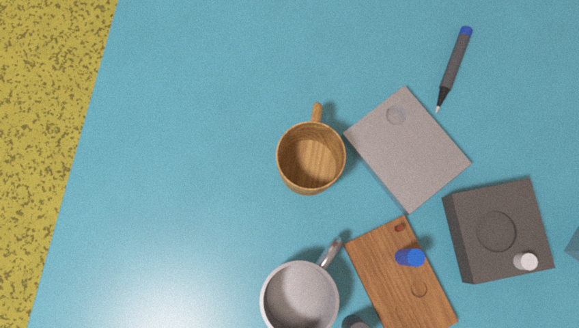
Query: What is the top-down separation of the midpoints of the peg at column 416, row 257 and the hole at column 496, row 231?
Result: About 4 inches
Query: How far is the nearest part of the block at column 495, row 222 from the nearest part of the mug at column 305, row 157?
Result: About 5 inches
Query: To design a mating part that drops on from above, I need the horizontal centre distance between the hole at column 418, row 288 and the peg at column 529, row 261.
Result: About 4 inches
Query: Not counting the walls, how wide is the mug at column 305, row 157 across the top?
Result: About 3 inches
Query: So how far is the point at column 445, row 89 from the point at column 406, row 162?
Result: About 4 inches
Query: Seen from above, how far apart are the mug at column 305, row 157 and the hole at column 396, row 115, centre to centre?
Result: About 4 inches
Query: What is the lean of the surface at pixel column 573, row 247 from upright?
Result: About 0 degrees
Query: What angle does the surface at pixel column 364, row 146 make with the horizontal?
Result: About 0 degrees
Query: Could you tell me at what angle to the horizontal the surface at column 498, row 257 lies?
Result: About 0 degrees
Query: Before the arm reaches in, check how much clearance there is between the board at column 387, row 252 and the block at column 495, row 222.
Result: About 1 inch
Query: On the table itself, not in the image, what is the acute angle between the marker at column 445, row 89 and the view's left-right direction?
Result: About 68 degrees
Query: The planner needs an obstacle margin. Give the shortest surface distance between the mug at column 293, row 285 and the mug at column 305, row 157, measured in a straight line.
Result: About 2 inches
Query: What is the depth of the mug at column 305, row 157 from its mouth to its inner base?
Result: About 3 inches
